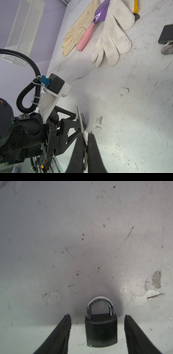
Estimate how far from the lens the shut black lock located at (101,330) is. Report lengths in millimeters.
94 mm

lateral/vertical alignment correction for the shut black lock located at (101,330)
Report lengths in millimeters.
right 3 mm / down 7 mm

